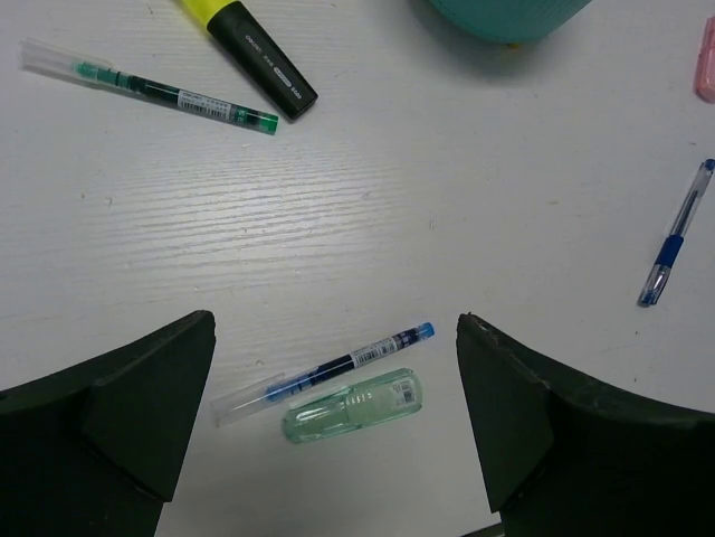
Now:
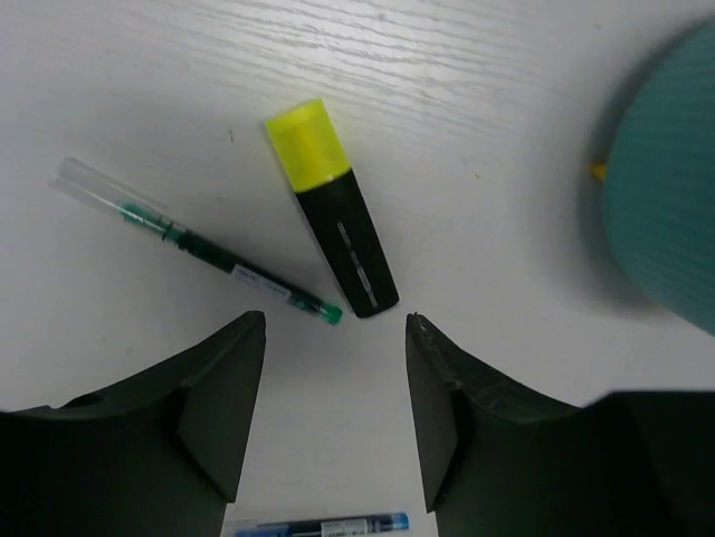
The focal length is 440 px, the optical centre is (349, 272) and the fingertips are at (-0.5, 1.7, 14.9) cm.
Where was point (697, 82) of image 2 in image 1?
out of view
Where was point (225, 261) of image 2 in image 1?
[170, 94]
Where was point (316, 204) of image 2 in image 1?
[225, 25]
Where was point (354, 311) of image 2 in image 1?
[286, 110]
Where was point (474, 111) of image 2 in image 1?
out of view
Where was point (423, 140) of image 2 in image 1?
out of view
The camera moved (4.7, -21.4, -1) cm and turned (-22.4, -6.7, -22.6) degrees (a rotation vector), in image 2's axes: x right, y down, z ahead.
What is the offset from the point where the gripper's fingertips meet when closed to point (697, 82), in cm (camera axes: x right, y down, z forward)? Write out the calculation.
In image 1: out of view, so can't triangulate
Estimated depth ≈ 15.7 cm
Right of the camera ≈ 12.6 cm
Down from the camera ≈ -6.9 cm
Offset = (right, down, depth) − fingertips = (12.6, -6.9, 15.7) − (-0.5, 1.7, 14.9) = (13.1, -8.6, 0.8) cm
Would closing now pinch that exact spot? no
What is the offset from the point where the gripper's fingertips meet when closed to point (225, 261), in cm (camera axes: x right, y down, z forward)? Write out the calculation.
In image 1: (170, 94)
Lens distortion: small
Without the rotation = (170, 94) rotated by (22.4, 6.7, 22.6) degrees = (323, -212)
Disparity in y = -212 − 261 = -473 px
Pixels from centre = -212 − 272 = -484 px
Depth = (focal length × move down − pixels from centre × move ahead) / disparity = (440 × (-21.4) − (-484) × (-1)) / (-473) = (-9416 − 484) / (-473) = -9900 / (-473) = 20.9 cm
Right of the camera = (x − centre x) × depth / focal length = (225 − 349) × 20.9 / 440 = -5.9 cm
Down from the camera = (y − centre y) × depth / focal length = (261 − 272) × 20.9 / 440 = -0.5 cm
Offset = (right, down, depth) − fingertips = (-5.9, -0.5, 20.9) − (-0.5, 1.7, 14.9) = (-5.4, -2.2, 6.0) cm
Would closing now pinch that exact spot? no
